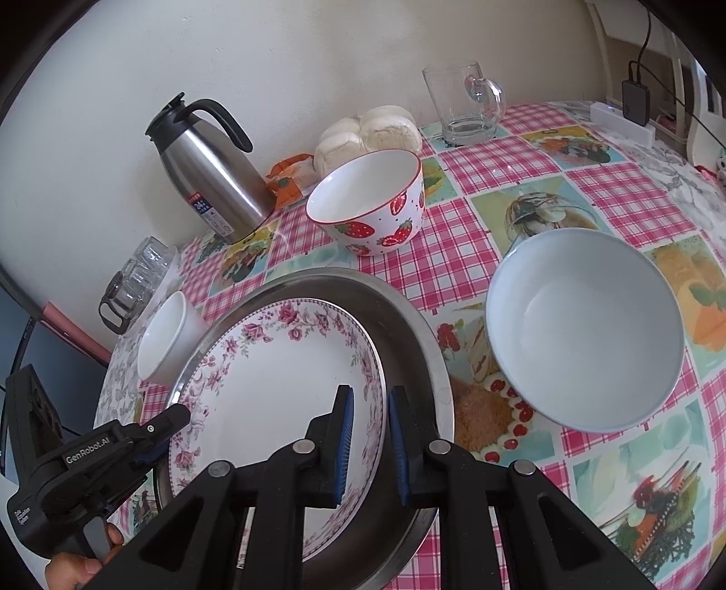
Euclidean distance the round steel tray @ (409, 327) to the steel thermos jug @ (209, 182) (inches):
16
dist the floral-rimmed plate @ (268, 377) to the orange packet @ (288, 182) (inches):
12
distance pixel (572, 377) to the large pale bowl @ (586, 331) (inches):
1
